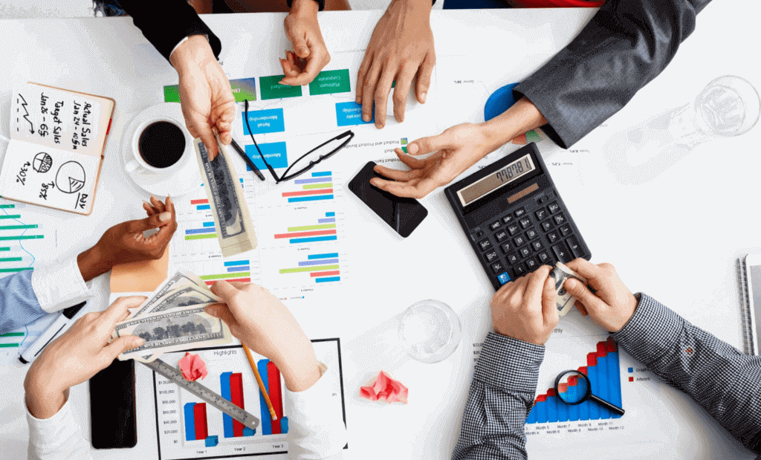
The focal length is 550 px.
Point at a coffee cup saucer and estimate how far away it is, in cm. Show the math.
Pixel: (159, 179)
Opposite edges: (147, 108), (175, 195)
Size in pixels = √((175 - 147)² + (195 - 108)²) = 91 px
Physical size ≈ 12.3 cm
Depth = focal length · physical size / size in pixels = 550 · 12.3 / 91 = 74.3 cm
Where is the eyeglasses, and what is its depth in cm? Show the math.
Pixel: (305, 157)
Opposite edges: (256, 151), (348, 144)
Size in pixels = √((348 - 256)² + (151 - 144)²) = 92 px
Physical size ≈ 12.6 cm
Depth = focal length · physical size / size in pixels = 550 · 12.6 / 92 = 75.3 cm
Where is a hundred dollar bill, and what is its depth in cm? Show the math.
Pixel: (225, 202)
Opposite edges: (199, 138), (242, 252)
Size in pixels = √((242 - 199)² + (252 - 138)²) = 122 px
Physical size ≈ 16.2 cm
Depth = focal length · physical size / size in pixels = 550 · 16.2 / 122 = 73.0 cm
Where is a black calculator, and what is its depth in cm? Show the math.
Pixel: (516, 217)
Opposite edges: (478, 172), (554, 264)
Size in pixels = √((554 - 478)² + (264 - 172)²) = 119 px
Physical size ≈ 16.4 cm
Depth = focal length · physical size / size in pixels = 550 · 16.4 / 119 = 75.8 cm
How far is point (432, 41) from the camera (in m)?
0.761
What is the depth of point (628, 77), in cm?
74.0
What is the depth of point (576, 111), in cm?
74.2
